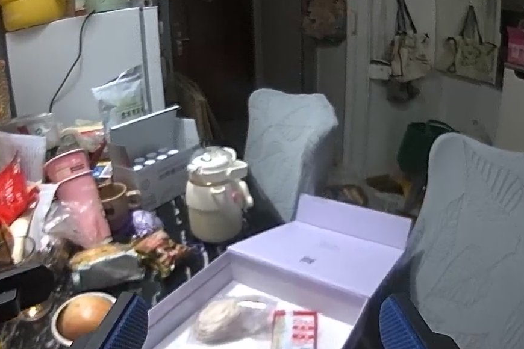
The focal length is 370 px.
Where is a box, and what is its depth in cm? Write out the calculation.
Pixel: (159, 182)
Edges: (142, 116), (172, 199)
Span in the image = √((172 - 142)² + (199 - 116)²) = 88 px
Real span ≈ 19.6 cm
Depth = focal length · real span / span in the image = 370 · 19.6 / 88 = 82.4 cm
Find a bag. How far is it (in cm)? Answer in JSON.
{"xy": [323, 21], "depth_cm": 214.1}
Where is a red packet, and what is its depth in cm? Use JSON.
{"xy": [293, 329], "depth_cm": 45.2}
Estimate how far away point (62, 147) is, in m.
0.704
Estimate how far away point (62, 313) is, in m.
0.416
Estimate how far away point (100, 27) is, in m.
0.963
